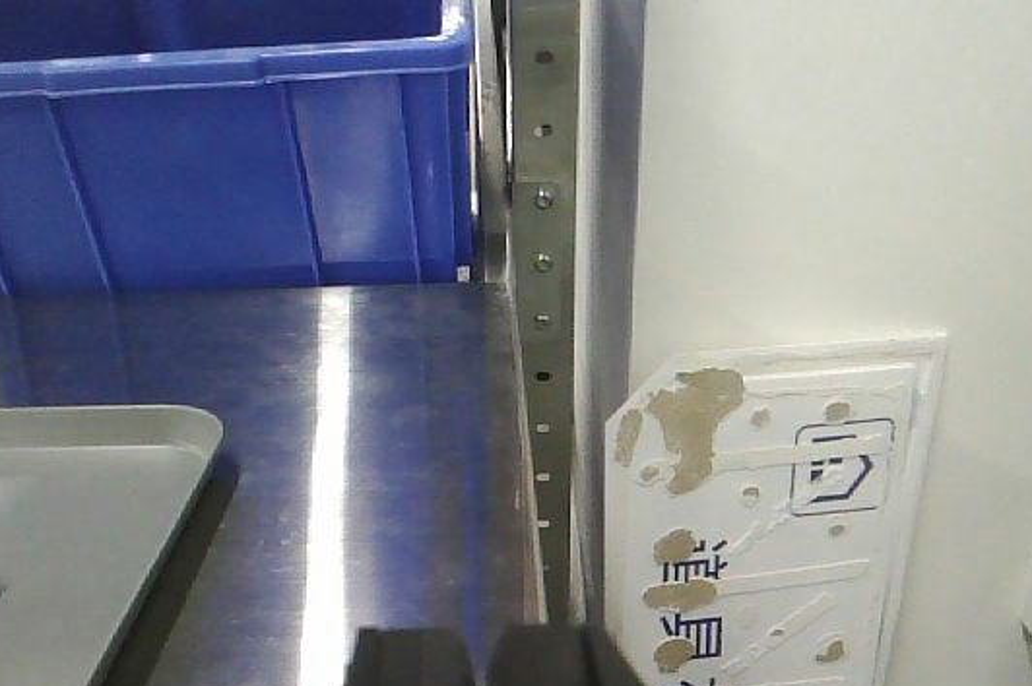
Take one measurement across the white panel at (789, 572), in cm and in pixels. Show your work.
Real size ~ 30.1 cm
Endpoints: (603, 536), (900, 594)
Size in pixels = sqrt((900 - 603)**2 + (594 - 536)**2) = 303 px
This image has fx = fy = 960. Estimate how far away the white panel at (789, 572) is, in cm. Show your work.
Distance = focal length * real size / size in pixels = 960 * 30.1 / 303 = 95.4 cm
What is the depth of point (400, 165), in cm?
56.7
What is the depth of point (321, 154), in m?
0.563
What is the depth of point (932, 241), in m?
0.803
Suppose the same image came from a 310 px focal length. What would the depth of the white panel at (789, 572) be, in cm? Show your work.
Distance = focal length * real size / size in pixels = 310 * 30.1 / 303 = 30.8 cm
